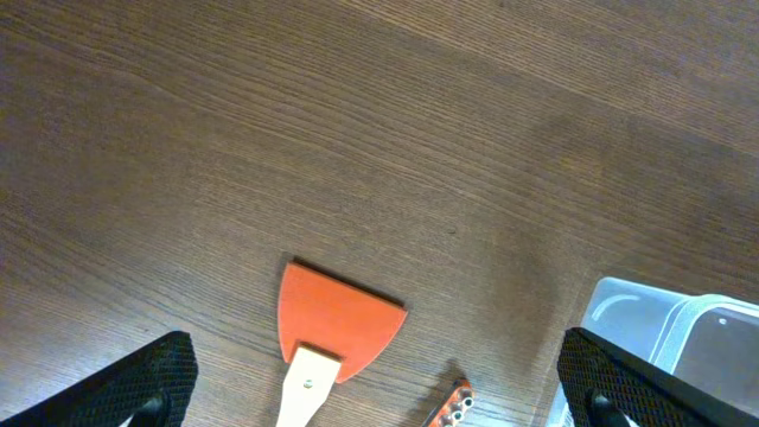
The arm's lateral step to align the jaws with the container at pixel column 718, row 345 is 26.8 centimetres to the right.
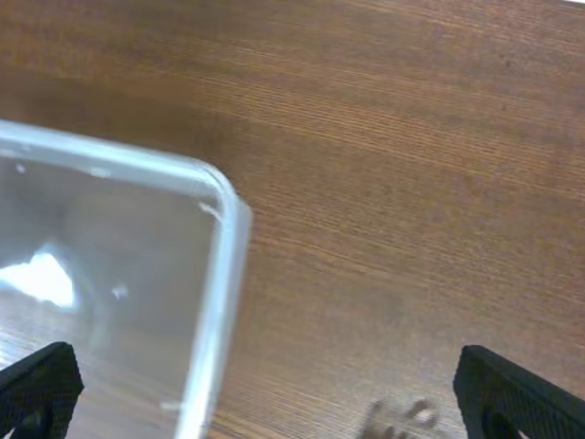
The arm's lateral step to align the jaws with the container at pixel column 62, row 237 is 18.2 centimetres to the left.
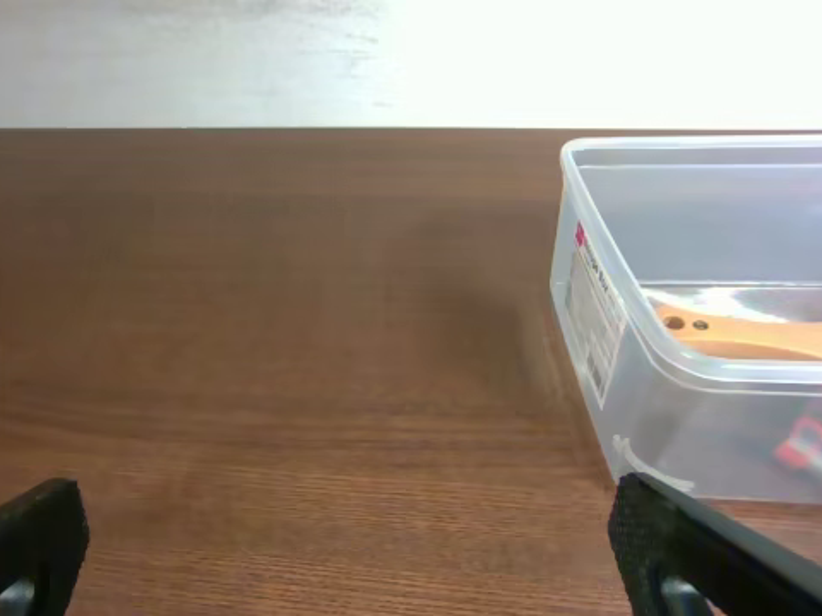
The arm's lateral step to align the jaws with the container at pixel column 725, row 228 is 23.0 centimetres to the right.
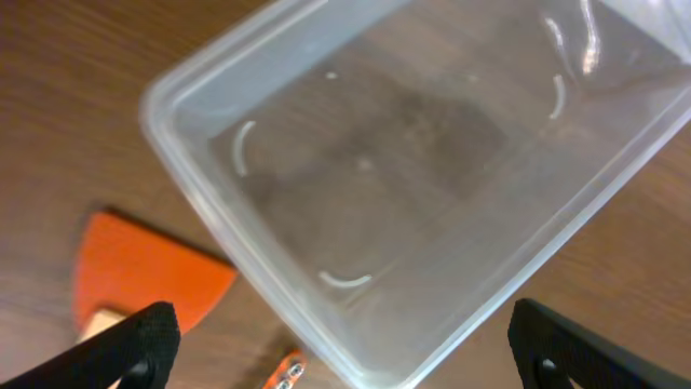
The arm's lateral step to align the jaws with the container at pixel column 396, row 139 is 4.0 centimetres to the right.
